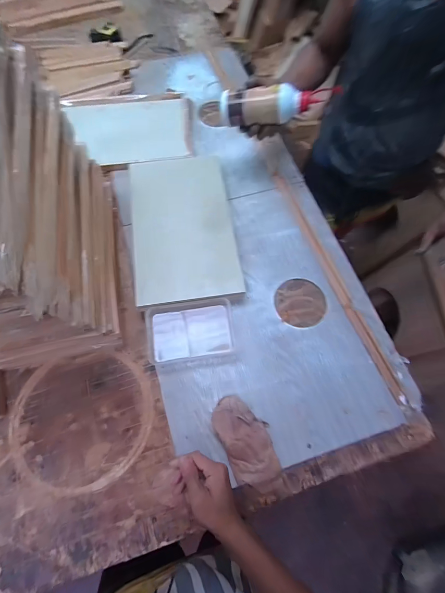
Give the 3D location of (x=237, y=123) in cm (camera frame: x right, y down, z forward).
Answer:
(3.2, -37.7, 64.8)

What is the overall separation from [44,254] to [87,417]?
346 millimetres

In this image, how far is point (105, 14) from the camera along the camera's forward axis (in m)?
1.040

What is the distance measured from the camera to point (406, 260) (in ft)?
3.853

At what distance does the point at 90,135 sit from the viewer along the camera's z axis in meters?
0.872

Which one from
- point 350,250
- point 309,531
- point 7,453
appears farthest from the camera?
point 350,250

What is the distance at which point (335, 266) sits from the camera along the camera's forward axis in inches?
26.31

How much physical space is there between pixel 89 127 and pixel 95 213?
0.422 metres

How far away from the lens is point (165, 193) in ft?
2.271

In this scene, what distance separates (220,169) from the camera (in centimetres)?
72.9

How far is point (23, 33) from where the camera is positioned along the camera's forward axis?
1.005 m

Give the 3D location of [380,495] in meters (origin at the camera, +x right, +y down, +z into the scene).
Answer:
(0.630, 0.792, 1.187)

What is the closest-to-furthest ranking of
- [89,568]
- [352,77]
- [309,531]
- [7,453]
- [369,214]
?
[89,568]
[7,453]
[352,77]
[369,214]
[309,531]

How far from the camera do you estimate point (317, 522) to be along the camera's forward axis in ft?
3.838

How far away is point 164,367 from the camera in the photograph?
1.944ft

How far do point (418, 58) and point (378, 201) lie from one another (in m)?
0.410

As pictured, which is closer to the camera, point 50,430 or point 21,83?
point 21,83

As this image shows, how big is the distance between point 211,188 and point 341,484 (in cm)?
123.8

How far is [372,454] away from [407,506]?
0.919 m

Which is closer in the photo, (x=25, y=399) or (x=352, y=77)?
(x=25, y=399)

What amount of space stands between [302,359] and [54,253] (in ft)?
1.554

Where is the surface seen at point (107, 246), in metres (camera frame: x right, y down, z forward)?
(-0.240, -0.104, 0.623)
